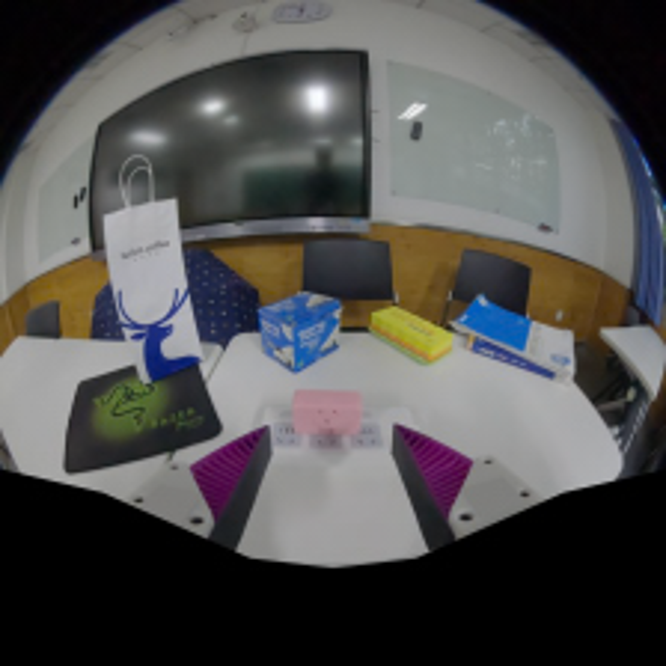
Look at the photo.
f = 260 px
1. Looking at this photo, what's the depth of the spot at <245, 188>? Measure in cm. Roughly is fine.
around 110 cm
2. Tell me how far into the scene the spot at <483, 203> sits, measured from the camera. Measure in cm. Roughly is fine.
around 129 cm
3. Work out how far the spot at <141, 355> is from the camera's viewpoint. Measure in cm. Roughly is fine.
around 33 cm
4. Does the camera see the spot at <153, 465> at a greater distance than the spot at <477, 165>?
no
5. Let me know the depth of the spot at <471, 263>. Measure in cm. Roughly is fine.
around 120 cm
